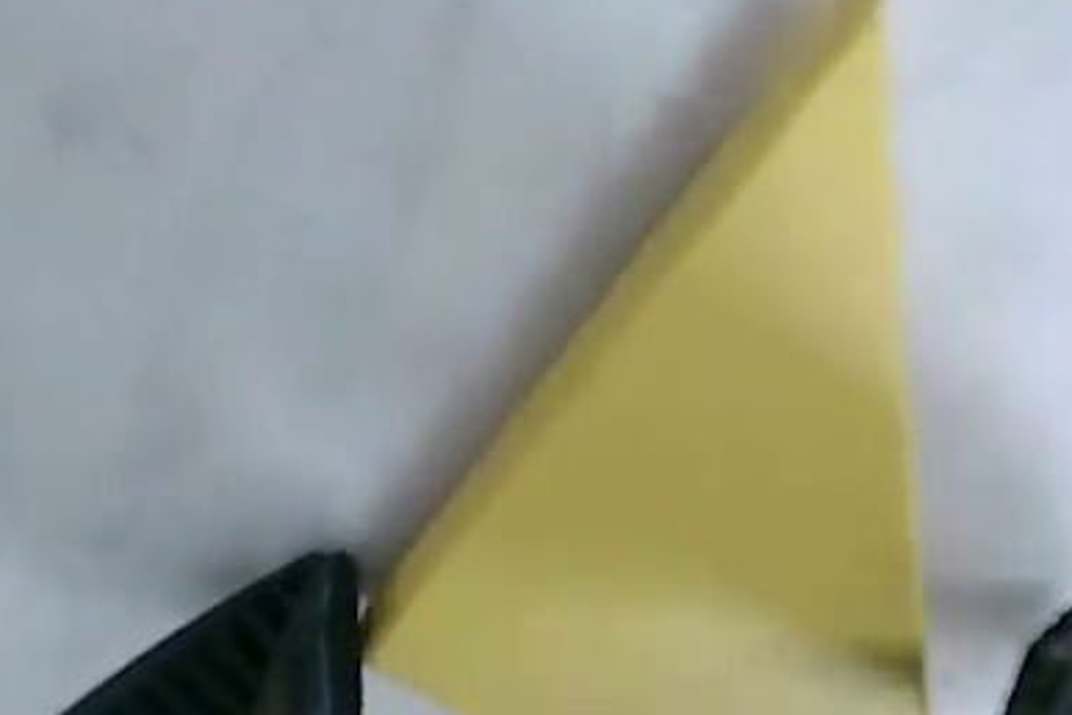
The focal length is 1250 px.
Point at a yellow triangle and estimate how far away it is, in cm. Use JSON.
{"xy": [663, 588], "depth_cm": 11.3}
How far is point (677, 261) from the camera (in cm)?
9.9
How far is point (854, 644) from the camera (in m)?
0.115
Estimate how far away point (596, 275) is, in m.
0.105
